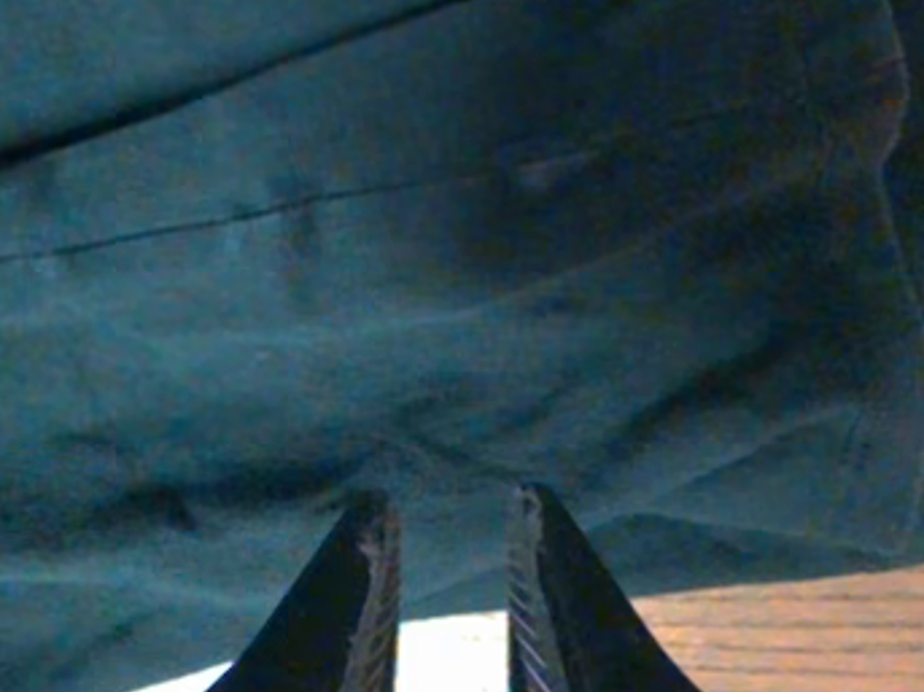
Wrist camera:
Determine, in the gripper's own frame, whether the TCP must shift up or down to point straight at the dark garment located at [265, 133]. up
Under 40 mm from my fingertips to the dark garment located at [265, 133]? no
